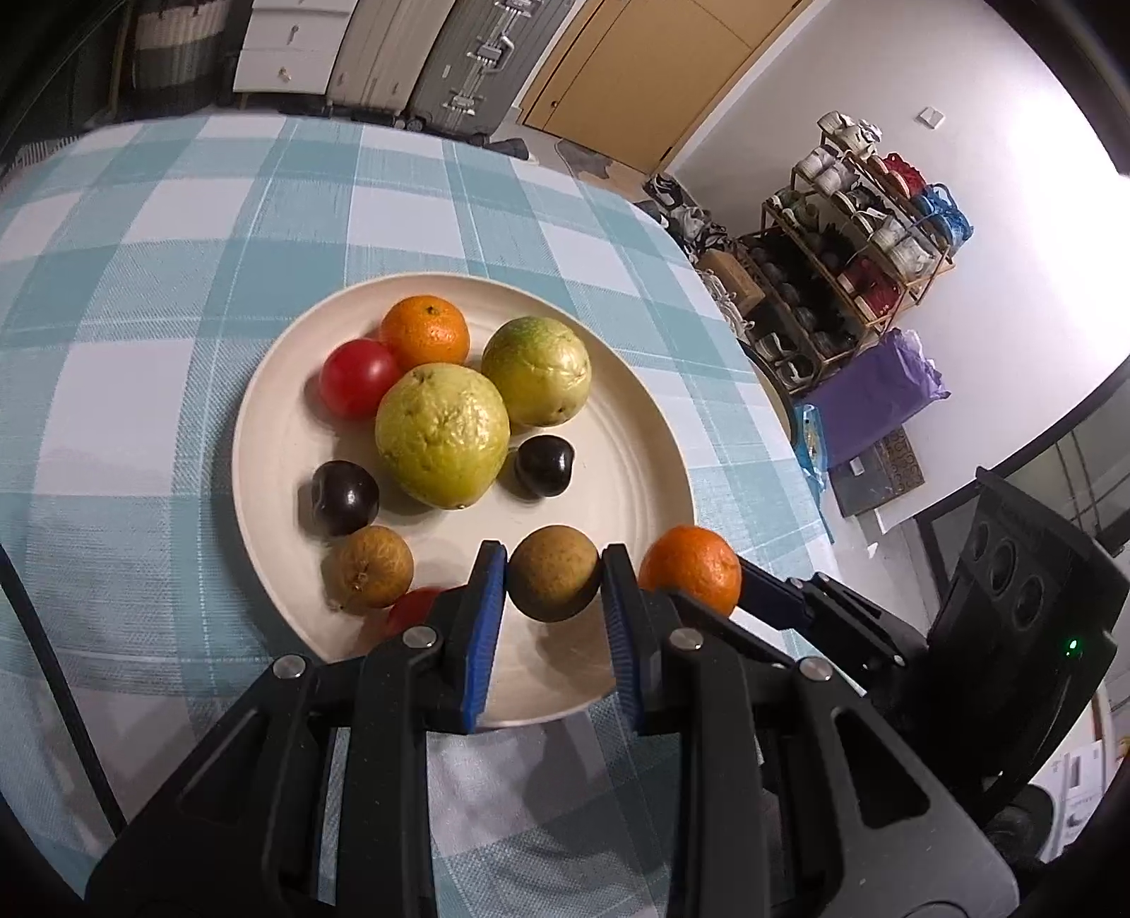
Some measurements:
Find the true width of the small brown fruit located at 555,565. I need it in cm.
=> 2.8 cm or so.
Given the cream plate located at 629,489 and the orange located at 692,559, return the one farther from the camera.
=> I think the cream plate.
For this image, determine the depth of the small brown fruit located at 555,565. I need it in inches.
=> 4.5 in.
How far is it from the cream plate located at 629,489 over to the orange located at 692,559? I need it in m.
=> Just about 0.079 m.
